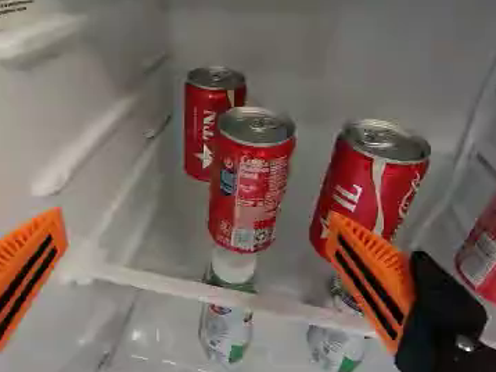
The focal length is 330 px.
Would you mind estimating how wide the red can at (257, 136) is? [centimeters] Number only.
5.3
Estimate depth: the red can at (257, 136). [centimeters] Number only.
21.7
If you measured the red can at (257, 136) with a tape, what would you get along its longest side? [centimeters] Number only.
11.0
